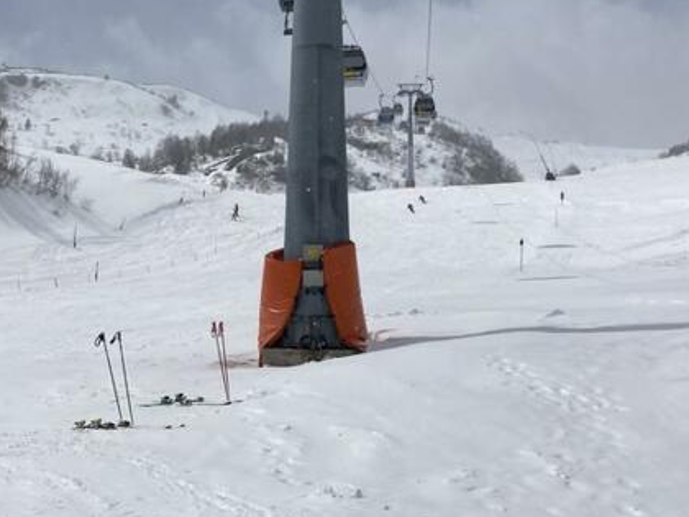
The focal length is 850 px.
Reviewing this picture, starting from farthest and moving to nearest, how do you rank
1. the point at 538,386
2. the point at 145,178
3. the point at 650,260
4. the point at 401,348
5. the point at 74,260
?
1. the point at 145,178
2. the point at 74,260
3. the point at 650,260
4. the point at 401,348
5. the point at 538,386

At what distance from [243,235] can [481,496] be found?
3807cm

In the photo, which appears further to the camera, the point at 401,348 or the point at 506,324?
the point at 506,324

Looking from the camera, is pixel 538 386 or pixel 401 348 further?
pixel 401 348

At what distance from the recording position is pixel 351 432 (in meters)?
8.27

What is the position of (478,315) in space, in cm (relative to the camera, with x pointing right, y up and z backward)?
(233, -102, -1571)

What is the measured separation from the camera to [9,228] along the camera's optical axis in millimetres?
55019

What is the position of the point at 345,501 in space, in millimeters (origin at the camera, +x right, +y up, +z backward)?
(-8, -1857, -6617)

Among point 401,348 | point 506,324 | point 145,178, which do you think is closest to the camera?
point 401,348

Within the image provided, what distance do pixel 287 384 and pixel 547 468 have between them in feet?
12.3

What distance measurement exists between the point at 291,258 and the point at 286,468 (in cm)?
589

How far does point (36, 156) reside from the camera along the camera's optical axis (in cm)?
7235

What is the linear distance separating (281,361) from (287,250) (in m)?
1.73

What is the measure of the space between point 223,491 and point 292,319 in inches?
238

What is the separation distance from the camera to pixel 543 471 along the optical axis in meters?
7.27

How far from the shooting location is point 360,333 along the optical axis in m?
13.0

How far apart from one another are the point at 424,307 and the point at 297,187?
21.0 feet

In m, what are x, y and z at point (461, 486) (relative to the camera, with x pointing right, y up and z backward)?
(0.90, -1.79, -6.93)

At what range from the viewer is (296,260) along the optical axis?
13.0 metres

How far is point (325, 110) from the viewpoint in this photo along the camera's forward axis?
12985 millimetres

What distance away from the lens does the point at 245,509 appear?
642 cm

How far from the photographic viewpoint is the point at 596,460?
297 inches
